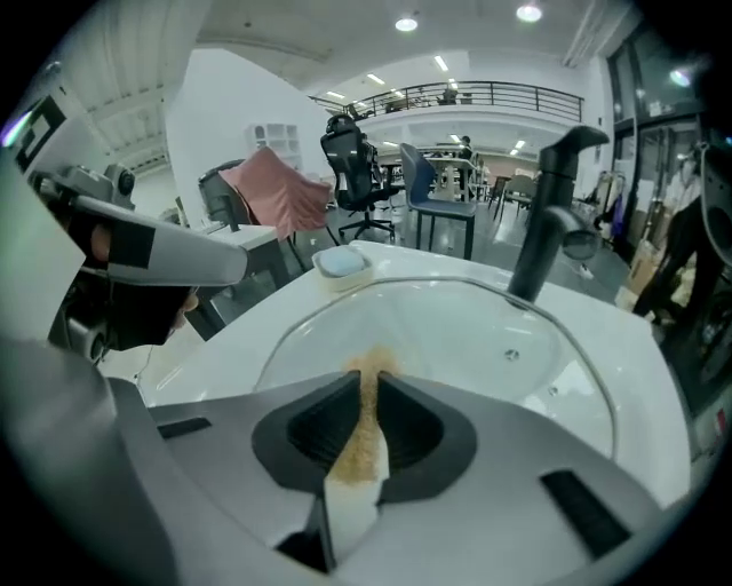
Query: what depth is the lid at (458, 333) at
A rough figure will do.
Result: ~17 cm.
Query: Tell which is farther away: the spot at pixel (423, 137) or the spot at pixel (420, 306).
Result: The spot at pixel (423, 137).
Query: what's the real distance the lid at (458, 333) to the spot at pixel (502, 228)
A rough figure will do.
Result: ~253 cm.
Query: Tell me the distance from the viewpoint to the spot at pixel (434, 211). A rough figure will do.
Result: ~90 cm.
Query: Which is further off, the spot at pixel (444, 213) or the spot at pixel (502, 228)?
Result: The spot at pixel (502, 228).
Query: How far into the scene is the spot at pixel (321, 332), counting from the camera? A rough figure will do.
Result: ~17 cm.
